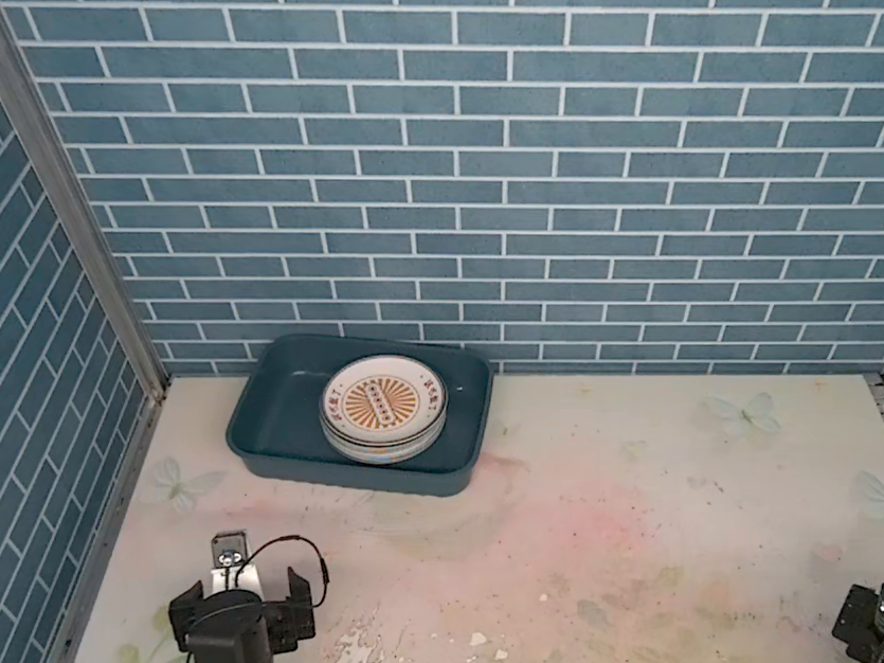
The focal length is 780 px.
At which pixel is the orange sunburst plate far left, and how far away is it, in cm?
(379, 408), 113.0 cm
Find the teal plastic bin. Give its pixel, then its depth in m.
(278, 440), 1.163 m
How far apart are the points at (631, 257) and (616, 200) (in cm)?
9.7
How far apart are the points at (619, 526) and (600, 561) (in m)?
0.061
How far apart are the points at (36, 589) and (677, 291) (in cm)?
95.2
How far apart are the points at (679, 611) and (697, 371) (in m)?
0.471
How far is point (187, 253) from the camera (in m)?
1.113
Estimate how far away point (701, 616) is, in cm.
98.1
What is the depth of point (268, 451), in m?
1.141
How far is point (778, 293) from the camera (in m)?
1.164
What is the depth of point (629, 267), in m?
1.126
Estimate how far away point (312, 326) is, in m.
1.218
